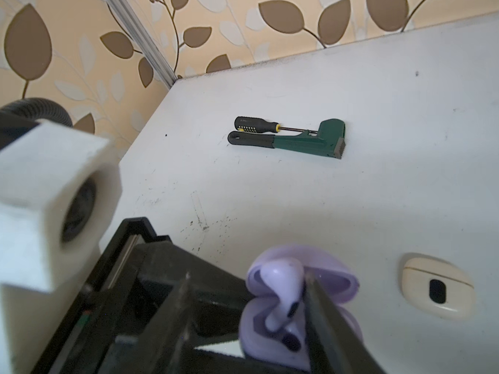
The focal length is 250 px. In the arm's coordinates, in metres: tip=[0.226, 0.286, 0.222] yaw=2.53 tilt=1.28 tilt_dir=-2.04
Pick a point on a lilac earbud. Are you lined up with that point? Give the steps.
Lilac earbud: at (281, 271)
Spot straight below the gripper: (339, 369)
Offset right in the image ≈ 0.014 m (measured in the arm's xy plane; from this camera angle, the point appears left of the landing spot)
Offset up in the image ≈ 0.008 m
Image right, in the arm's axes = (cos(yaw), sin(yaw)) = (cos(2.53), sin(2.53)) = (-0.819, 0.574)
Image up, in the arm's axes = (-sin(yaw), cos(yaw)) = (-0.574, -0.819)
Move = offset right · image right + offset up · image up = 0.014 · (-0.819, 0.574) + 0.008 · (-0.574, -0.819) = (-0.016, 0.001) m
Goal = tip + move = (0.226, 0.286) + (-0.016, 0.001) = (0.210, 0.287) m
Length of the move = √((-0.016)² + 0.001²) = 0.016 m
Lined up (within 0.02 m)? 0.016 < 0.02, so yes
